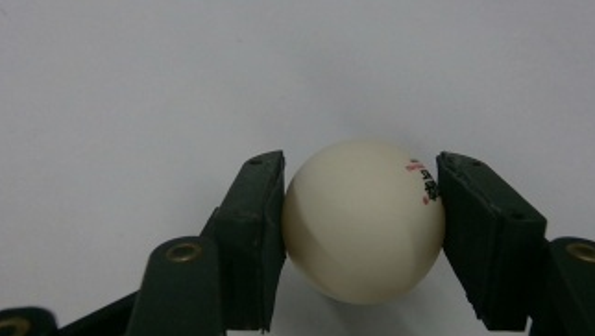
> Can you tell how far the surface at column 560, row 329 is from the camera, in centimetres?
6.4 cm.
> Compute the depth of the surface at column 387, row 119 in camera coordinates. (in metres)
0.144 m.
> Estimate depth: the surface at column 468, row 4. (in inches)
6.4 in.
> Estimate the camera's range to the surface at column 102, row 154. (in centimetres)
14.0 cm.
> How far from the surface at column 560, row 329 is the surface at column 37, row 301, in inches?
5.3 in.
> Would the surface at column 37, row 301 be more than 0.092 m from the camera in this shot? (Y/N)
Y.
